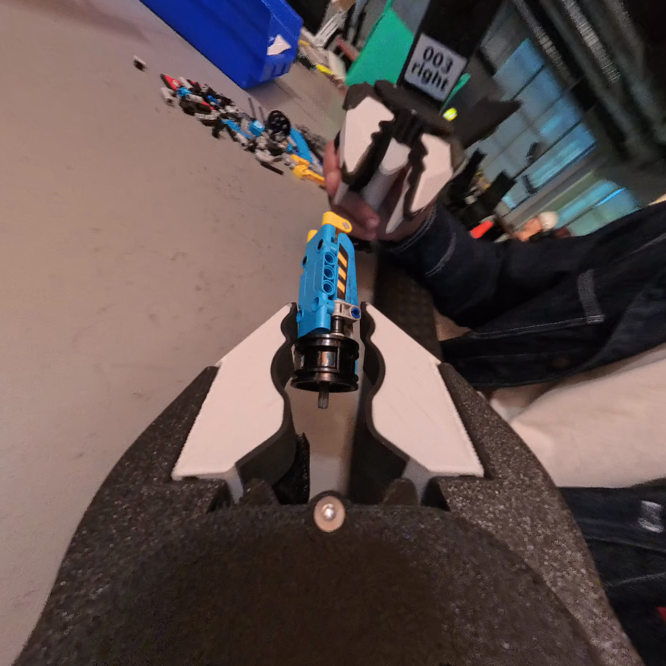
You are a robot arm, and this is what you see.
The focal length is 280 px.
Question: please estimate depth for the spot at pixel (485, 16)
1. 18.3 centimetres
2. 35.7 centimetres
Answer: 1

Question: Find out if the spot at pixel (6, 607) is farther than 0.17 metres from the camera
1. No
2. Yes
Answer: 1

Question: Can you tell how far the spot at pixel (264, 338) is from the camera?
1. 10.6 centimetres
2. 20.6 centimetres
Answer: 1

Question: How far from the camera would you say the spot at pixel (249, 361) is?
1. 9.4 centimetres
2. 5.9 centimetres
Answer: 1

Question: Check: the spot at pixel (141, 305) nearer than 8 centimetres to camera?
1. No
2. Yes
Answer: 1

